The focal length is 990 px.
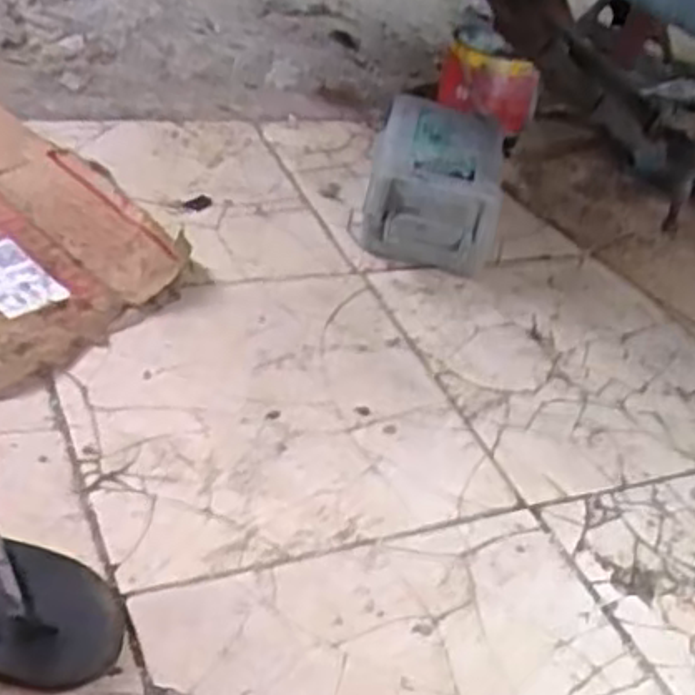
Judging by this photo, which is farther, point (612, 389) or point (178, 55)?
point (178, 55)

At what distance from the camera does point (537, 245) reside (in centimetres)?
125.9

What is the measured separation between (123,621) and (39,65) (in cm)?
92.5

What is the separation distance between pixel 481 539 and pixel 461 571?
44 mm

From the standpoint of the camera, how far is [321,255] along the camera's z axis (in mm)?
1206

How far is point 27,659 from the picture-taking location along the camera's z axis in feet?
2.360

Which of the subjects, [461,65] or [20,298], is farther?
[461,65]

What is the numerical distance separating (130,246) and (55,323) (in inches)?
5.76

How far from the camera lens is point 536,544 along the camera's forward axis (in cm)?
91.0

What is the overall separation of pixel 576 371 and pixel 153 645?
1.797 feet

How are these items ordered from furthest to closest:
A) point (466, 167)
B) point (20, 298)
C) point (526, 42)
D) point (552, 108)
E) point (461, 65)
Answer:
point (552, 108), point (461, 65), point (466, 167), point (20, 298), point (526, 42)

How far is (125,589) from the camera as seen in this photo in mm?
802

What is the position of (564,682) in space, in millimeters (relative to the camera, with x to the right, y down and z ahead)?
(173, 266, 795)

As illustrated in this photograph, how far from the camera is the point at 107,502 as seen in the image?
86.4 cm

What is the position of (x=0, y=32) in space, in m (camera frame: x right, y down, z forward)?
(-0.504, -0.459, 1.452)

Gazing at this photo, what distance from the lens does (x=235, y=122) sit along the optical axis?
139.9 cm

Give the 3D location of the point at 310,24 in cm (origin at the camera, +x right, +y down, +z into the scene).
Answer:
(-6.2, -53.9, 164.3)

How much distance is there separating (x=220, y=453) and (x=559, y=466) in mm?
331

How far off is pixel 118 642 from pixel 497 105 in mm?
926

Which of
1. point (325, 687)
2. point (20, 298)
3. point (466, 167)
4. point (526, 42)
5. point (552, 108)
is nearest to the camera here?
point (325, 687)

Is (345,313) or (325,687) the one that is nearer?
(325,687)

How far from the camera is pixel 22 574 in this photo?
76.8cm

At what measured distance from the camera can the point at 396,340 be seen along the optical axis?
42.78 inches
